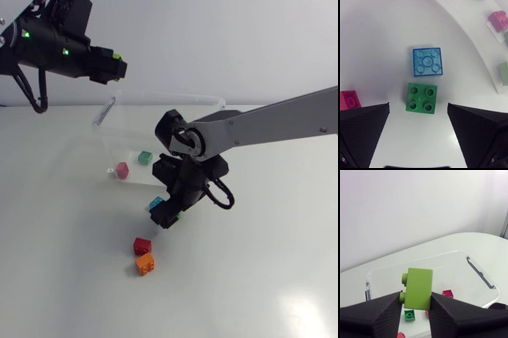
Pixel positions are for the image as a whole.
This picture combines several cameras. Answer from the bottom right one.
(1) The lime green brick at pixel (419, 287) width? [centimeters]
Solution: 2.0 cm
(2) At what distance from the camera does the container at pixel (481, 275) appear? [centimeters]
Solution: 29.7 cm
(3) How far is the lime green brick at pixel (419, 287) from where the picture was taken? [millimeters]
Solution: 93 mm
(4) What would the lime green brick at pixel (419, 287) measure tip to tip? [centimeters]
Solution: 3.2 cm
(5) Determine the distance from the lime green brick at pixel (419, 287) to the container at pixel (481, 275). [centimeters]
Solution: 26.8 cm
